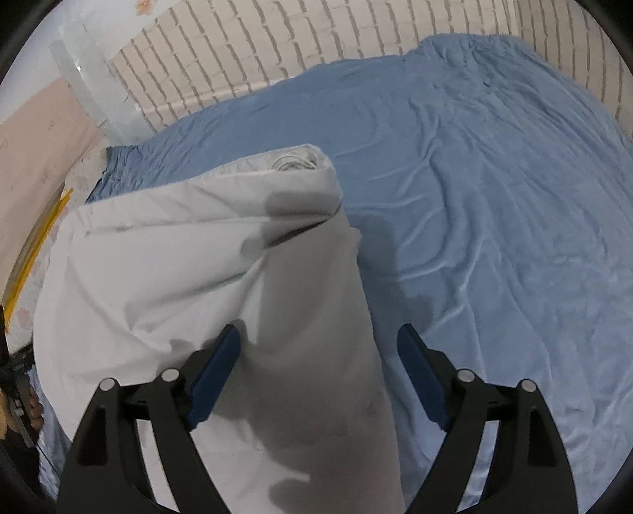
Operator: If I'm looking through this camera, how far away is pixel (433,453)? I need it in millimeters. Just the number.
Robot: 140
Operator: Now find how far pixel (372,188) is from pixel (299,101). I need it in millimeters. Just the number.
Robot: 459
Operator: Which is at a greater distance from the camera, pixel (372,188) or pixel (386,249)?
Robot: pixel (372,188)
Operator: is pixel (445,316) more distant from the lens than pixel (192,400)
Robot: yes
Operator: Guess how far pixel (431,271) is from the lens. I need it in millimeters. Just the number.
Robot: 229
